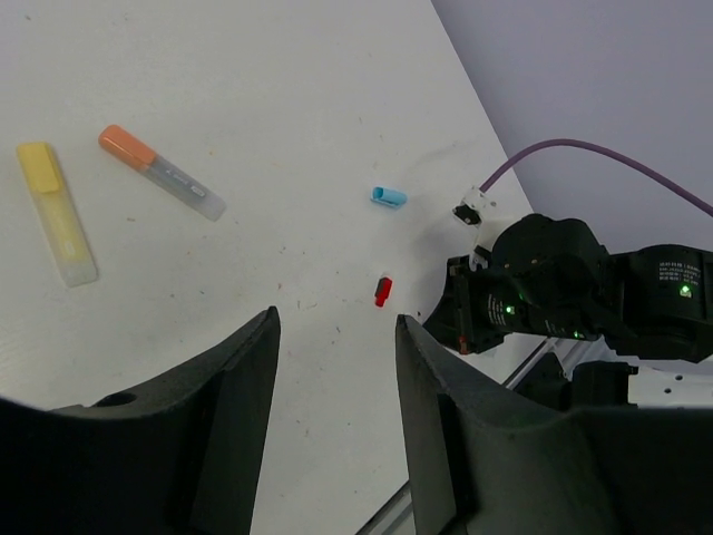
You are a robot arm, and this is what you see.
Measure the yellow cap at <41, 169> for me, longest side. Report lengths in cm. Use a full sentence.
The length of the yellow cap at <41, 169> is about 4 centimeters.
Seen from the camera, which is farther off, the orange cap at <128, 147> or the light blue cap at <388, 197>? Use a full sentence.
Of the two, the orange cap at <128, 147> and the light blue cap at <388, 197>, the farther is the light blue cap.
